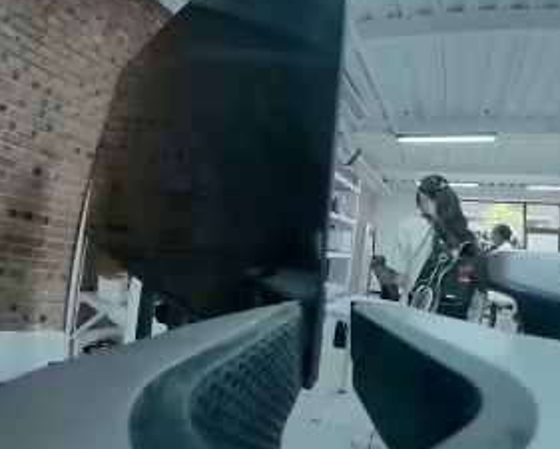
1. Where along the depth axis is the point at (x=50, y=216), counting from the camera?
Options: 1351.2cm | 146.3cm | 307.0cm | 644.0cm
146.3cm
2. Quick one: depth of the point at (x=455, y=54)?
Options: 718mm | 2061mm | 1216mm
2061mm
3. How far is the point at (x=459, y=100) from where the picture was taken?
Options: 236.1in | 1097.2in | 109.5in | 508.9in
109.5in
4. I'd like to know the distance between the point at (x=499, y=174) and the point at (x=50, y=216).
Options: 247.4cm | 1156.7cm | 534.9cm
534.9cm
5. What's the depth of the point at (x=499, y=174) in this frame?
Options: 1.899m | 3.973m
3.973m
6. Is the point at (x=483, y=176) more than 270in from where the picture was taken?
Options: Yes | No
No
